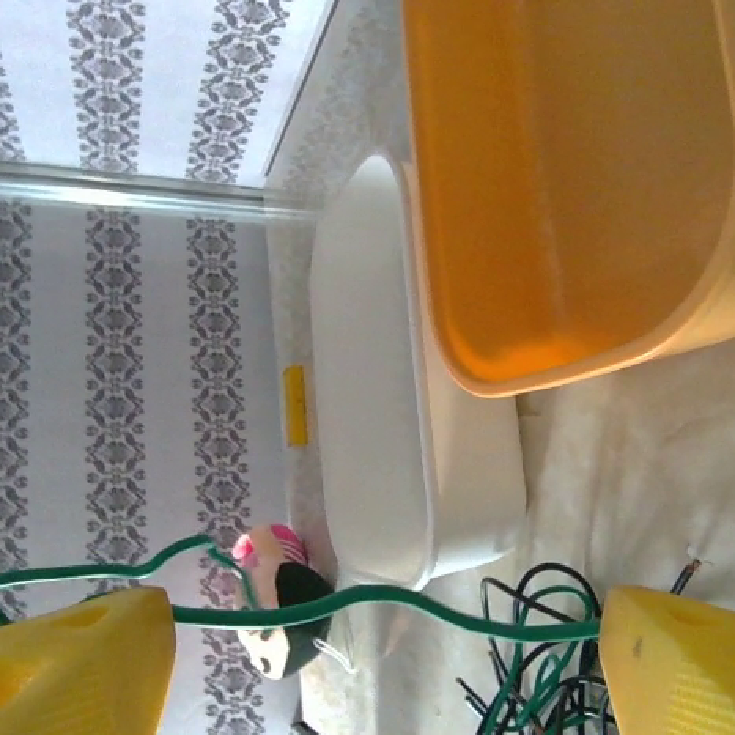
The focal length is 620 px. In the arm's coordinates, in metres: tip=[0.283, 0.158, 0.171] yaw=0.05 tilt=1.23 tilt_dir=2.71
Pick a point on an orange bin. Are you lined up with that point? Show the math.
Orange bin: pixel (638, 169)
Going straight down, the gripper lands: right of the image
Offset right in the image ~ -0.105 m
Offset up in the image ~ 0.122 m
Image right, in the arm's axes = (cos(yaw), sin(yaw)) = (cos(0.05), sin(0.05)) = (0.999, 0.050)
Image up, in the arm's axes = (-sin(yaw), cos(yaw)) = (-0.050, 0.999)
Move = offset right * image right + offset up * image up = -0.105 * (0.999, 0.050) + 0.122 * (-0.050, 0.999) = (-0.111, 0.117) m
New position = tip + move = (0.283, 0.158) + (-0.111, 0.117) = (0.172, 0.275) m
Distance to move = sqrt((-0.111)**2 + 0.117**2) = 0.161 m
Lined up (within 0.02 m)? 0.161 >= 0.02, so no
